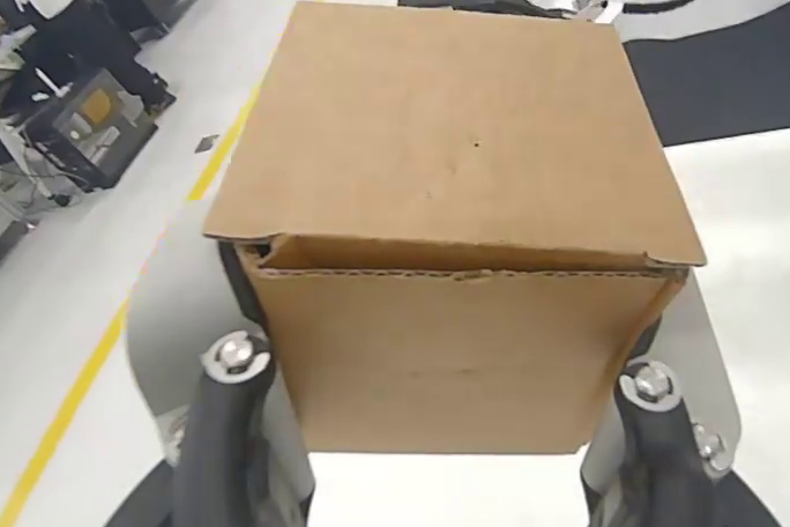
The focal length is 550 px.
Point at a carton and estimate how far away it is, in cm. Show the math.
Pixel: (448, 205)
Edges: (206, 223), (696, 239)
Apparent size = √((696 − 206)² + (239 − 223)²) = 490 px
Real size ≈ 8.0 cm
Depth = focal length × real size ÷ apparent size = 550 × 8.0 ÷ 490 = 9.0 cm
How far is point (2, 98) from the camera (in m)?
2.749
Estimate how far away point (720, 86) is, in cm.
122.2
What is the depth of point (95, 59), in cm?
286.2
